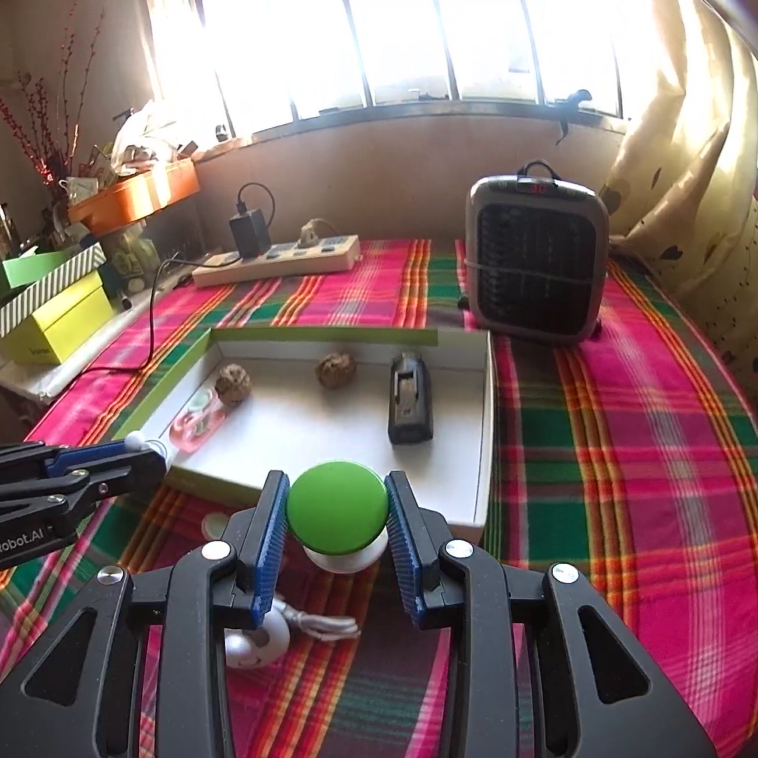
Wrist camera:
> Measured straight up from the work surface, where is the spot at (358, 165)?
4.5 inches
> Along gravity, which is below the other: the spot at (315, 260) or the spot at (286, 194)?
the spot at (315, 260)
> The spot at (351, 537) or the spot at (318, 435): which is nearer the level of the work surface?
the spot at (318, 435)
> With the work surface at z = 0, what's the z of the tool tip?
2.5 inches
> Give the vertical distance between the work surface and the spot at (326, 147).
6.2 inches
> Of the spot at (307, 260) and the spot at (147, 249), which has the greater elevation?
the spot at (147, 249)
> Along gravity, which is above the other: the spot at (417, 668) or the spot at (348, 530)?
the spot at (348, 530)
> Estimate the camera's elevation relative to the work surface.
6.8 inches
